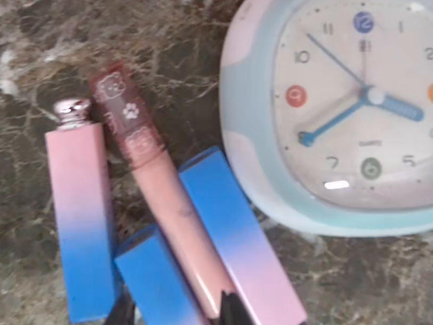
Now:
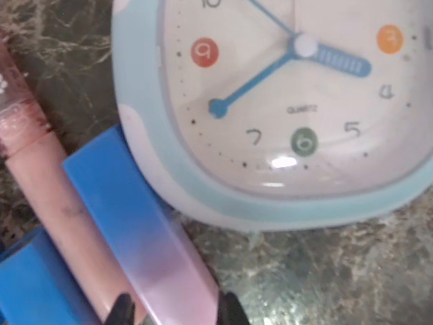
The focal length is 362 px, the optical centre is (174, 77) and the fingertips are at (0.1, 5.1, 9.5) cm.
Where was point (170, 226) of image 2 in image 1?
[261, 230]
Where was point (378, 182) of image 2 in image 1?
[428, 203]
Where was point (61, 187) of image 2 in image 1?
[178, 193]
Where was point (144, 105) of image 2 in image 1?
[255, 133]
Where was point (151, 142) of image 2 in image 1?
[259, 162]
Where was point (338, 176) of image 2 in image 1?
[397, 196]
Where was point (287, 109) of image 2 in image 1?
[358, 143]
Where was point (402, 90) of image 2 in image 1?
out of view
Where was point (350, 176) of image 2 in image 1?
[406, 197]
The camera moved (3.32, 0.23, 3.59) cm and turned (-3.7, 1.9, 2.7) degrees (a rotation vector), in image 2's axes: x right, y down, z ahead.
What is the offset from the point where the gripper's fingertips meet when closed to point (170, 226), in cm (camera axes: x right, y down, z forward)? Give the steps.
Same point in image 1: (261, 230)
Lens distortion: small
With the camera's turn undone = (261, 230) rotated by (3.7, -1.9, -2.7) degrees = (253, 198)
Shift in x = 253 − 170 = 83 px
Pixels from centre = 253 − 174 = 79 px
Depth = (focal length × move right − pixels from centre × move ahead) ÷ shift = (362 × 3.32 − 79 × 3.59) ÷ 83 = (1201.84 − 283.61) ÷ 83 = 918.23 ÷ 83 = 11.1 cm
Right of the camera ≈ -0.1 cm
Down from the camera ≈ 4.2 cm
Offset = (right, down, depth) − fingertips = (-0.1, 4.2, 11.1) − (0.1, 5.1, 9.5) = (-0.2, -0.9, 1.6) cm
Between the fingers? no
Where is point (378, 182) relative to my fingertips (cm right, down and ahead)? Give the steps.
Same point in image 1: (428, 203)
Lens distortion: small
With the camera's turn undone = (428, 203) rotated by (3.7, -1.9, -2.7) degrees = (411, 164)
Shift in x = 411 − 378 = 33 px
Pixels from centre = 411 − 174 = 237 px
Depth = (focal length × move right − pixels from centre × move ahead) ÷ shift = (362 × 3.32 − 237 × 3.59) ÷ 33 = (1201.84 − 850.83) ÷ 33 = 351.01 ÷ 33 = 10.6 cm
Right of the camera ≈ 6.0 cm
Down from the camera ≈ 2.9 cm
Offset = (right, down, depth) − fingertips = (6.0, 2.9, 10.6) − (0.1, 5.1, 9.5) = (5.9, -2.2, 1.1) cm
Between the fingers? no
